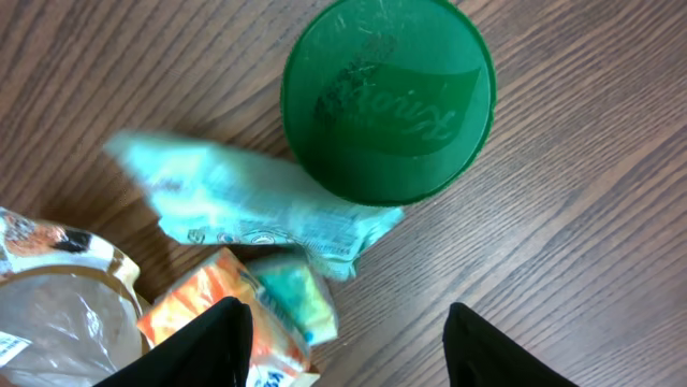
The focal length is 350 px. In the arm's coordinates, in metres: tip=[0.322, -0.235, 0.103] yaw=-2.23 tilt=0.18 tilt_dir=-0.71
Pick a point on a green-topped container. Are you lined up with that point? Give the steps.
Green-topped container: pixel (390, 84)
Going straight down, the gripper lands at: (342, 213)
Error right in the picture ≈ 0.014 m
Error up in the picture ≈ 0.062 m
Picture right, in the arm's axes = (cos(yaw), sin(yaw)) = (cos(-2.23), sin(-2.23)) = (-0.612, -0.790)
Picture up, in the arm's axes = (-sin(yaw), cos(yaw)) = (0.790, -0.612)
Move = error right · picture right + error up · picture up = 0.014 · (-0.612, -0.790) + 0.062 · (0.790, -0.612) = (0.040, -0.049) m
Goal = tip + move = (0.322, -0.235) + (0.040, -0.049) = (0.362, -0.284) m
Length of the move = √(0.040² + (-0.049)²) = 0.063 m
Lined up (within 0.02 m)? 0.063 ≥ 0.02, so no
